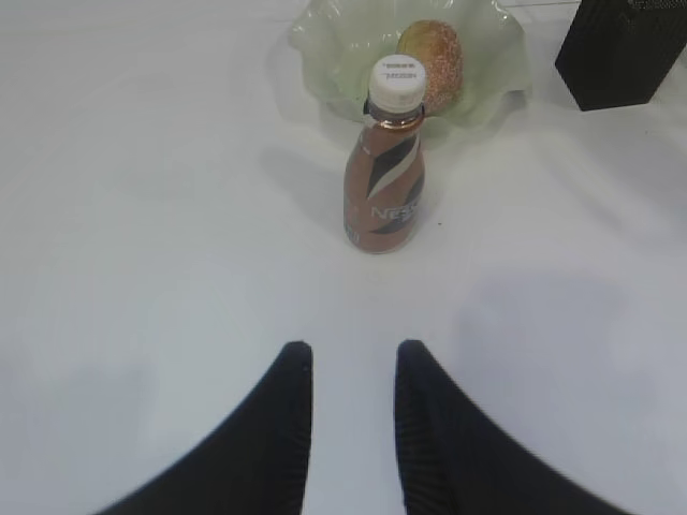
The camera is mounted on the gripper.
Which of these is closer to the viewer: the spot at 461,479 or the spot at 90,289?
The spot at 461,479

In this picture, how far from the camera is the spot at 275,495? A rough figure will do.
3 in

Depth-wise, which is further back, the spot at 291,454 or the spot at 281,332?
The spot at 281,332

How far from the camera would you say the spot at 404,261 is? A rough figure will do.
17 in

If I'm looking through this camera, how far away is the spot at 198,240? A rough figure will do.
17 in

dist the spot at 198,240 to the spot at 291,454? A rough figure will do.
14 in

